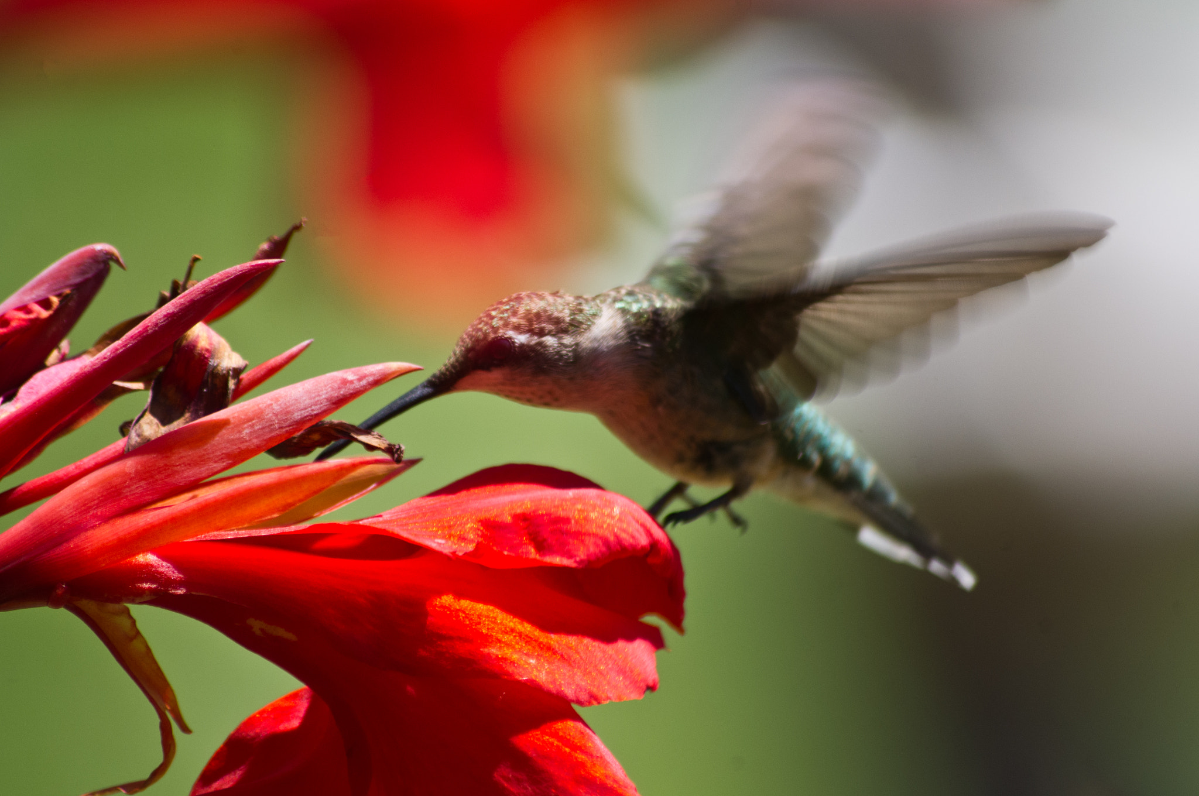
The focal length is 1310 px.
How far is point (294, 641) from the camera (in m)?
0.09
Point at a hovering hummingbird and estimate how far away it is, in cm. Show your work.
Position in the image: (757, 333)
Edges: (325, 453), (1105, 219)
Size in pixels = sqrt((1105 - 325)**2 + (453 - 219)**2) = 814 px
Actual size ~ 8.7 cm
Depth = focal length * actual size / size in pixels = 1310 * 8.7 / 814 = 14.0 cm
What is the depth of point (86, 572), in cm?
8.5
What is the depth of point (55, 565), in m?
0.09
